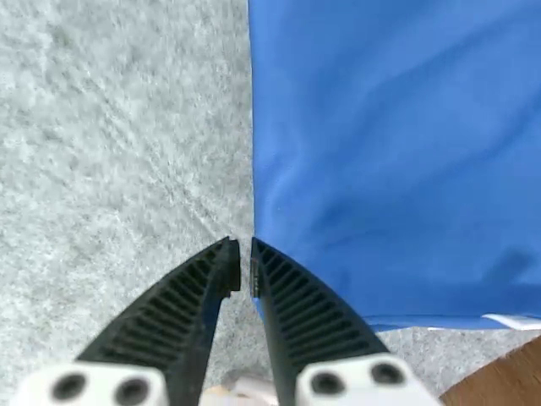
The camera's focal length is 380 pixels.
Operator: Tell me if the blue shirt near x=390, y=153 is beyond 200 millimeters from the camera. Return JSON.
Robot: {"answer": false}
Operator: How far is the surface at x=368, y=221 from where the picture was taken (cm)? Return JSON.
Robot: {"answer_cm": 16.4}
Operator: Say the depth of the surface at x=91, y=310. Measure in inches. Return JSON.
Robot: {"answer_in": 8.8}
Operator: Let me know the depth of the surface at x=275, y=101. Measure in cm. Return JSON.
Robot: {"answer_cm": 15.4}
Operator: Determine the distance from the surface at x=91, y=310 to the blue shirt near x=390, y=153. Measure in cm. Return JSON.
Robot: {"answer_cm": 18.5}
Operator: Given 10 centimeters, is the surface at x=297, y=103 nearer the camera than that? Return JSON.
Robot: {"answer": false}
